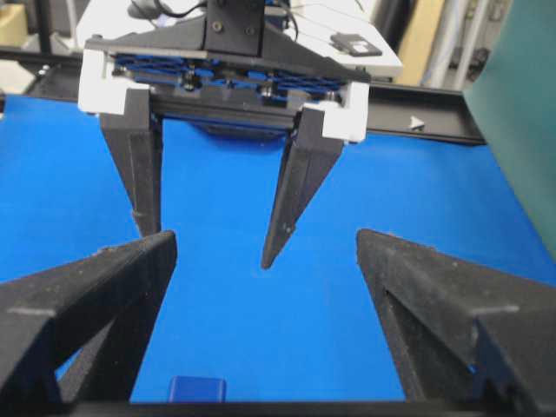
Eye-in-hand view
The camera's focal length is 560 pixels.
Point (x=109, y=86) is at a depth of 0.235 m.
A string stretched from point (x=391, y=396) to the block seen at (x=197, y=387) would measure 0.168 m.
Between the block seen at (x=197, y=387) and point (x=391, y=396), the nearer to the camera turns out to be the block seen at (x=197, y=387).
